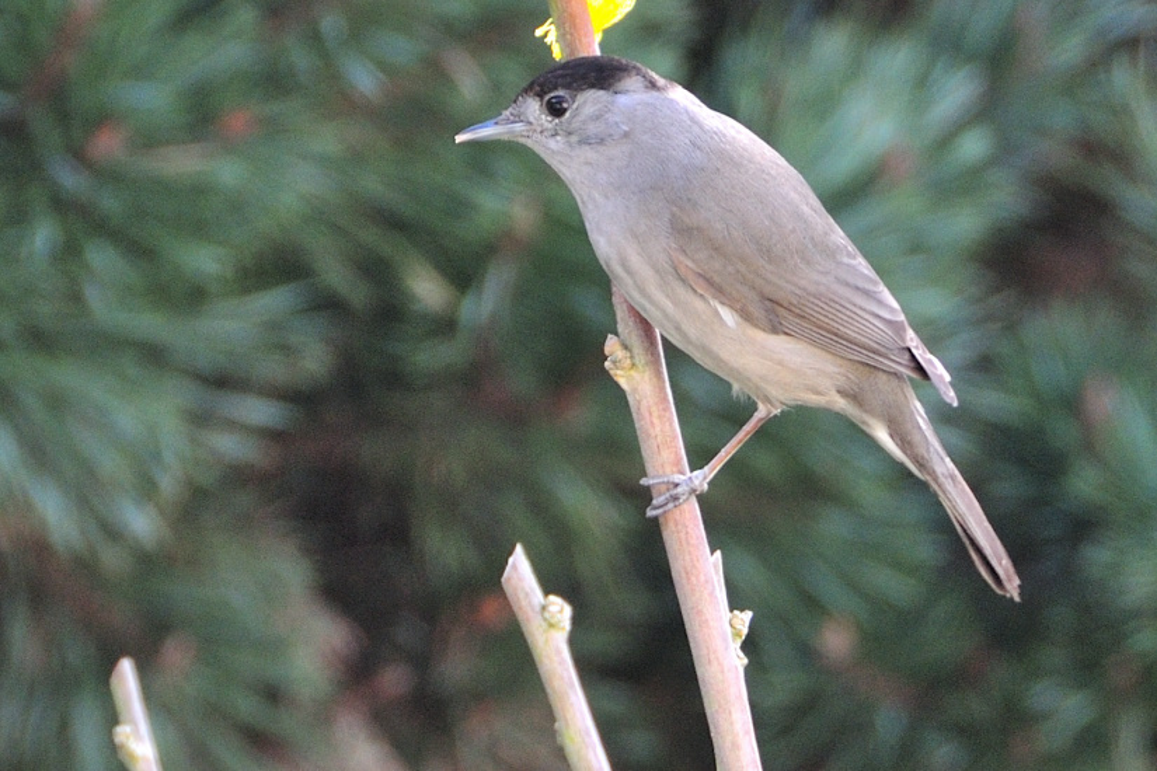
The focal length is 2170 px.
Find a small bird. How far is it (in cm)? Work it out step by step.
Location: (741, 271)
Endpoints: (547, 73), (1018, 599)
Apparent span = sqrt((1018 - 547)^2 + (599 - 73)^2) = 706 px
Real span ≈ 12.7 cm
Distance = focal length * real span / apparent span = 2170 * 12.7 / 706 = 39.0 cm
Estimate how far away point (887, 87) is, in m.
0.45
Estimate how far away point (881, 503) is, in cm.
45.7
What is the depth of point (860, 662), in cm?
45.9
